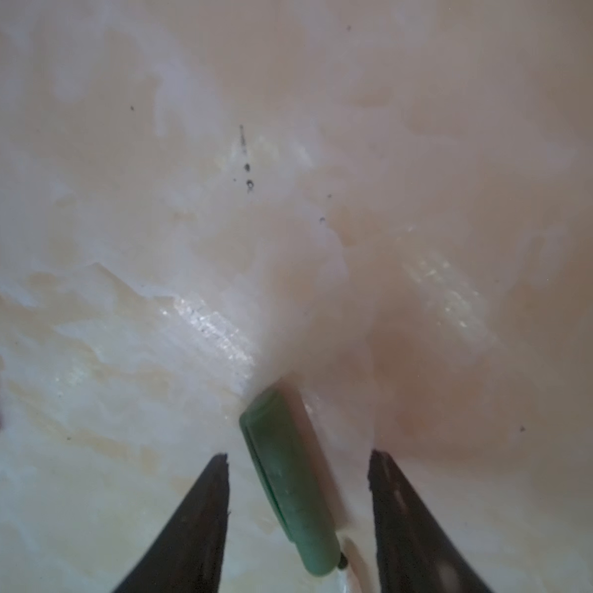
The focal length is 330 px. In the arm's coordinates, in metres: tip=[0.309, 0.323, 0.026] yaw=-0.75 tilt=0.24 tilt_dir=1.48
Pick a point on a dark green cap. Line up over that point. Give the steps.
Dark green cap: at (284, 477)
Going straight down, the gripper lands at: (297, 458)
Error right in the image ~ -0.004 m
Error up in the image ~ -0.005 m
Image right, in the arm's axes = (cos(yaw), sin(yaw)) = (cos(-0.75), sin(-0.75)) = (0.732, -0.682)
Image up, in the arm's axes = (-sin(yaw), cos(yaw)) = (0.682, 0.732)
Move = error right * image right + error up * image up = -0.004 * (0.732, -0.682) + (-0.005) * (0.682, 0.732) = (-0.006, -0.001) m
Target = tip + move = (0.309, 0.323) + (-0.006, -0.001) = (0.303, 0.322) m
Length of the move = sqrt((-0.006)**2 + (-0.001)**2) = 0.006 m
Lined up before the move (within 0.02 m)? 0.006 < 0.02, so yes
